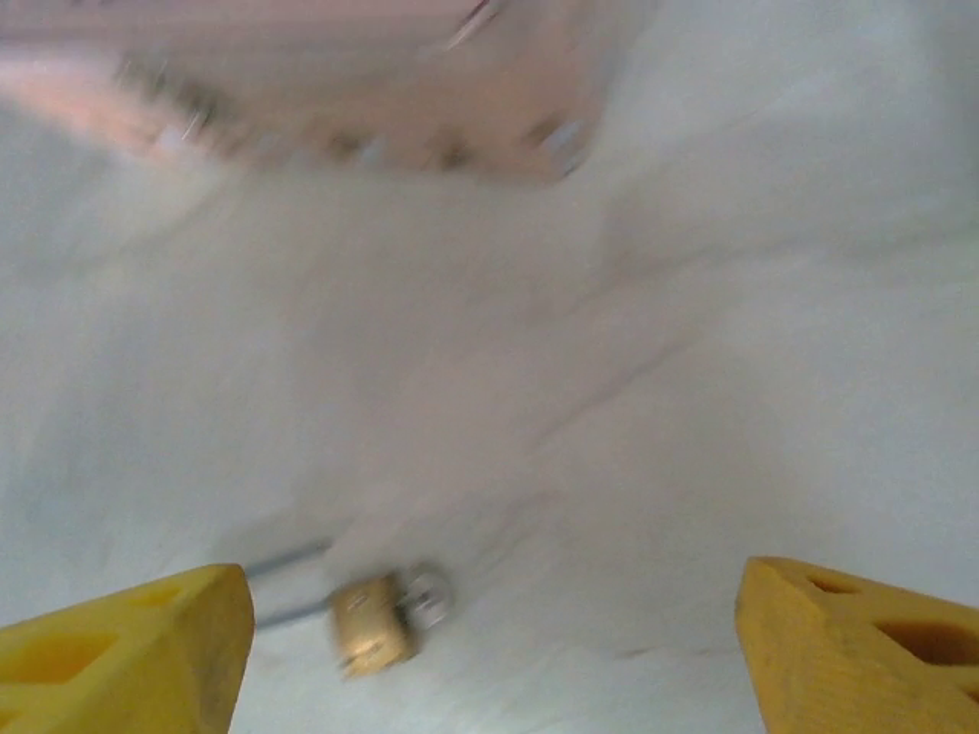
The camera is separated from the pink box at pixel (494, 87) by 0.157 metres.
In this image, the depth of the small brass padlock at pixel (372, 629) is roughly 0.206 metres.
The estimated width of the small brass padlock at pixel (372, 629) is 0.025 metres.
